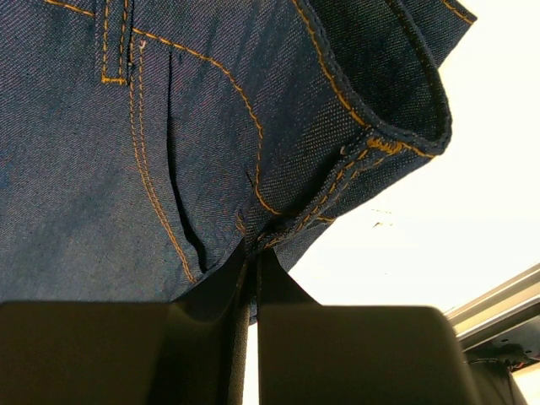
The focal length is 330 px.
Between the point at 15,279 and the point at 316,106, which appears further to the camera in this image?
the point at 15,279

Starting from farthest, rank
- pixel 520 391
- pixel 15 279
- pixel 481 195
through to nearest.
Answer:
pixel 520 391 > pixel 15 279 > pixel 481 195

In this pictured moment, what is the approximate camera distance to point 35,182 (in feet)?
0.640

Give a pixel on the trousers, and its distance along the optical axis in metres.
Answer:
[169,126], 0.171 metres

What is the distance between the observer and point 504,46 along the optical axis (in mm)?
150

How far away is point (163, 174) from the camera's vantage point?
0.617 ft

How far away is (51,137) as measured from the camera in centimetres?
17.6

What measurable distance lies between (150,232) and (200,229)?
0.038 metres

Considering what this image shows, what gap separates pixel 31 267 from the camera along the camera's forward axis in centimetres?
24.0

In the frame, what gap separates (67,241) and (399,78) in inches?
8.96

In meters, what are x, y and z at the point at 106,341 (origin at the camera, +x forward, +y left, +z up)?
(0.031, 0.015, -0.013)

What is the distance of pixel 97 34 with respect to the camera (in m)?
0.144

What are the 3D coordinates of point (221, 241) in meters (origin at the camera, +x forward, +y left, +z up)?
(0.199, 0.029, -0.020)

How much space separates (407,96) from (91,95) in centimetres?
14.5

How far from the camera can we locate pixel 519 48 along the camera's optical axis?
0.150 m

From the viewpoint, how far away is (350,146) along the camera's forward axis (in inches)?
4.14

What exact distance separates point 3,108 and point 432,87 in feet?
0.647
